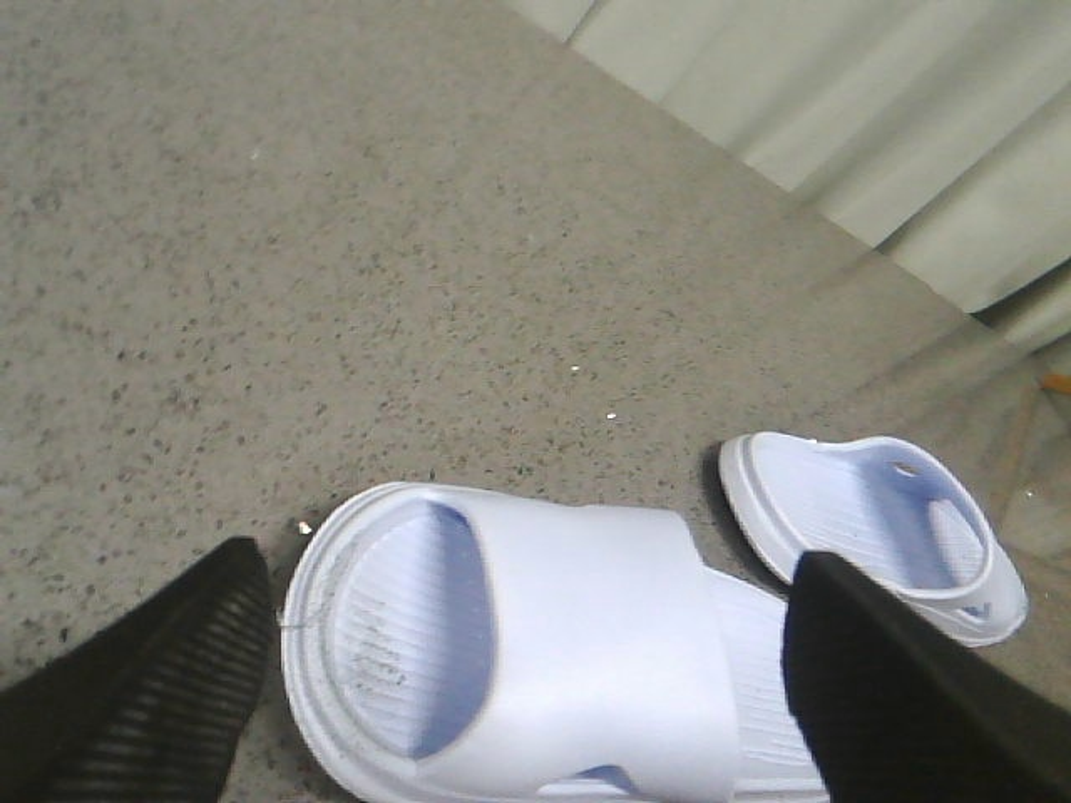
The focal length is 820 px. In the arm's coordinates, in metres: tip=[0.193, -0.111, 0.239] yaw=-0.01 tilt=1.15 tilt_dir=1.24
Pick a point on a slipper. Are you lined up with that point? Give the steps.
Slipper: at (489, 644)
Going straight down, the gripper lands at: (190, 786)
Offset right in the picture ~ 0.055 m
Offset up in the picture ~ 0.035 m
Picture right, in the arm's axes = (cos(yaw), sin(yaw)) = (cos(-0.01), sin(-0.01)) = (1.000, -0.010)
Picture up, in the arm's axes = (-sin(yaw), cos(yaw)) = (0.010, 1.000)
Move = offset right * picture right + offset up * picture up = 0.055 * (1.000, -0.010) + 0.035 * (0.010, 1.000) = (0.055, 0.034) m
Goal = tip + move = (0.193, -0.111) + (0.055, 0.034) = (0.248, -0.077) m
Length of the move = sqrt(0.055**2 + 0.034**2) = 0.065 m
Lined up (within 0.02 m)? 0.065 >= 0.02, so no
